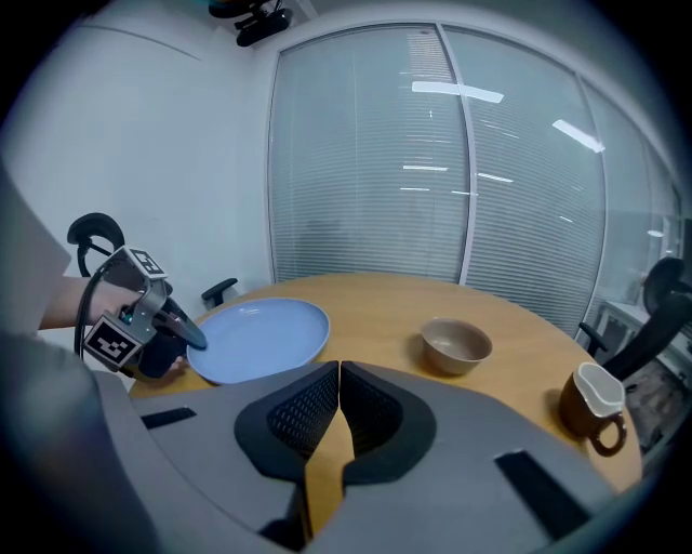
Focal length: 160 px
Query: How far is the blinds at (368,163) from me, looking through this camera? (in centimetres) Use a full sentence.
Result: The estimated depth of the blinds at (368,163) from the camera is 67.7 cm.
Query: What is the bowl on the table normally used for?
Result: Holding food
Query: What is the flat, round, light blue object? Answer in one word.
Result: Plate
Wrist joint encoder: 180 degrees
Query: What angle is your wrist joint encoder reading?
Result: My wrist joint encoder reads 180 degrees.
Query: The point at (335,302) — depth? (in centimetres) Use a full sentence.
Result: In this image, the depth of the point at (335,302) is roughly 43.3 cm.
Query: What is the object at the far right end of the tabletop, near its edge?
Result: A brown and white pitcher
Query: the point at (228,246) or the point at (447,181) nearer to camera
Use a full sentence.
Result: For the point at (228,246) versus the point at (447,181), closer to the camera is the point at (447,181).
